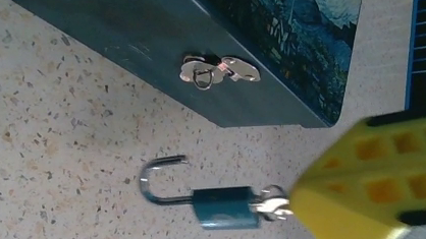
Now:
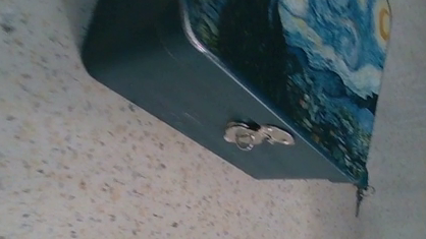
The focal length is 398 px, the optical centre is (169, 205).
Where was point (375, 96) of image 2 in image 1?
[353, 26]
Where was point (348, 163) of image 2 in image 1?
[322, 104]
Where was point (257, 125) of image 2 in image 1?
[217, 58]
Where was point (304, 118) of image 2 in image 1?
[272, 47]
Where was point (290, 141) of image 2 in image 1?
[256, 77]
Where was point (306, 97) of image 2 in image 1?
[274, 21]
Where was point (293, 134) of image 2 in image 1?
[258, 68]
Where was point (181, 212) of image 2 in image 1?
[135, 166]
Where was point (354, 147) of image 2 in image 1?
[329, 86]
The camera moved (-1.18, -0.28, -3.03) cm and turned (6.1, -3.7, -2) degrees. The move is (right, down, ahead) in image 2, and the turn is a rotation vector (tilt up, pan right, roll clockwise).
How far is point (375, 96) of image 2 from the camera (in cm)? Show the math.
Same point in image 1: (353, 26)
Lens distortion: small
Corrected for the turn = (353, 26) rotated by (-6.1, 3.7, 2) degrees = (382, 77)
Disparity in y = 77 - 96 = -19 px
Pixels from centre = 77 - 205 = -128 px
Depth = (focal length * move down - pixels from centre * move ahead) / disparity = (398 * (-0.28) - (-128) * (-3.03)) / (-19) = (-111.44 - 387.84) / (-19) = -499.28 / (-19) = 26.3 cm
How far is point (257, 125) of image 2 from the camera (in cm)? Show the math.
Same point in image 1: (217, 58)
Lens distortion: small
Corrected for the turn = (217, 58) rotated by (-6.1, 3.7, 2) degrees = (246, 105)
Disparity in y = 105 - 125 = -20 px
Pixels from centre = 105 - 205 = -100 px
Depth = (focal length * move down - pixels from centre * move ahead) / disparity = (398 * (-0.28) - (-100) * (-3.03)) / (-20) = (-111.44 - 303) / (-20) = -414.44 / (-20) = 20.7 cm
